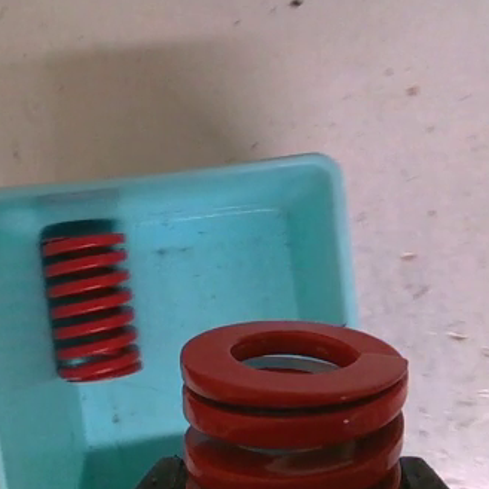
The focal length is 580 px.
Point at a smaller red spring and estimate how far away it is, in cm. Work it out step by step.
Pixel: (86, 302)
Endpoints: (48, 306), (132, 295)
Size in the image = sqrt((132 - 48)^2 + (306 - 295)^2) = 85 px
Physical size: about 2.9 cm
Distance from the camera = focal length * physical size / size in the image = 580 * 2.9 / 85 = 19.8 cm
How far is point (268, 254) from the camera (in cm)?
23.1
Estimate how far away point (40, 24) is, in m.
0.219
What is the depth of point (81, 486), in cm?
21.6
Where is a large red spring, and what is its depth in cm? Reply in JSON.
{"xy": [292, 473], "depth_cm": 7.6}
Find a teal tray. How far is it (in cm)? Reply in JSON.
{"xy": [238, 241], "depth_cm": 22.9}
